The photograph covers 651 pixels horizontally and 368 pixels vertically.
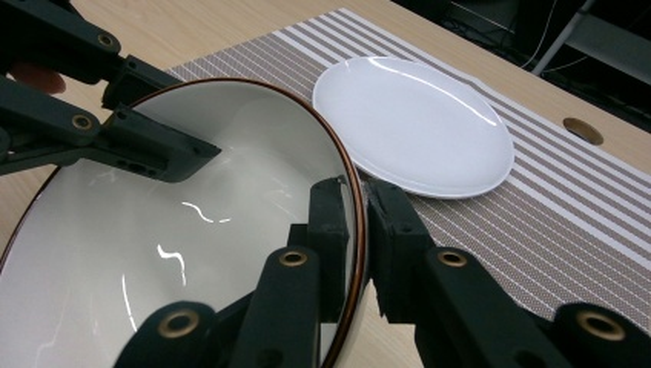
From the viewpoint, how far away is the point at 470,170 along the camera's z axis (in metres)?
0.302

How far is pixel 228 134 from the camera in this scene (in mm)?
125

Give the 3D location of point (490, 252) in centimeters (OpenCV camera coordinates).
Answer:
(12.9, 5.4, 25.9)

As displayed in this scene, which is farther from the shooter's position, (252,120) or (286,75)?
(286,75)

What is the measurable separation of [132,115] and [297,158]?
5.6 cm

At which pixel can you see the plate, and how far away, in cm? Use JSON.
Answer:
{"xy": [415, 124], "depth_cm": 33.5}

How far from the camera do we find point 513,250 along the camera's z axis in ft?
0.869

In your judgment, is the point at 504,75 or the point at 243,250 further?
the point at 504,75

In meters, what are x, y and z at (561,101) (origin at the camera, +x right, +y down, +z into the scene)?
(0.317, -0.110, 0.444)

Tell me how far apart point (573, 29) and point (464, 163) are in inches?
70.38

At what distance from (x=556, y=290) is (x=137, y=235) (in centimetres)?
28.1

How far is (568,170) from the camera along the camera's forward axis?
346 mm

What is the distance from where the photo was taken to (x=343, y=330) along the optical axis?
67 millimetres

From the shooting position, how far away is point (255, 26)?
410mm

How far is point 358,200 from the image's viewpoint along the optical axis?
8.1 centimetres

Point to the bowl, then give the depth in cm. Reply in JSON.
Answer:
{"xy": [191, 253], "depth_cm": 14.9}

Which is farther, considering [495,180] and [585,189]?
[585,189]

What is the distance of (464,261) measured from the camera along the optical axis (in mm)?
66

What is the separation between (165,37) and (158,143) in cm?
32.7
